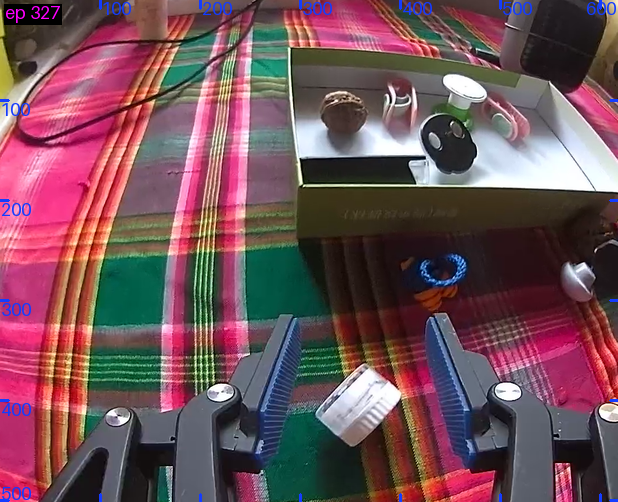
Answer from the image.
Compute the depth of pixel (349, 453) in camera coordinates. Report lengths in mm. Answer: 122
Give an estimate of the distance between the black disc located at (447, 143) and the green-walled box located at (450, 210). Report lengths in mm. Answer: 58
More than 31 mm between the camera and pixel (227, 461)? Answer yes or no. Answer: Yes.
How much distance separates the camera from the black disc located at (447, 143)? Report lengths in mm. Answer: 198
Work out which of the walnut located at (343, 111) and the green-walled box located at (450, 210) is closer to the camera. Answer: green-walled box
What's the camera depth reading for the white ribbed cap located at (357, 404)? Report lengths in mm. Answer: 109
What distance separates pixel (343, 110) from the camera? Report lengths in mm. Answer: 206
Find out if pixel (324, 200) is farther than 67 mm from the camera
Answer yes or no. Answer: Yes.
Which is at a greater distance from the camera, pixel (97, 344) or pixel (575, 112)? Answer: pixel (575, 112)
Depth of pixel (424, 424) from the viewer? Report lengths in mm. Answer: 128
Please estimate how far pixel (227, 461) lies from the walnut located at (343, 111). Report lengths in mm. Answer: 195
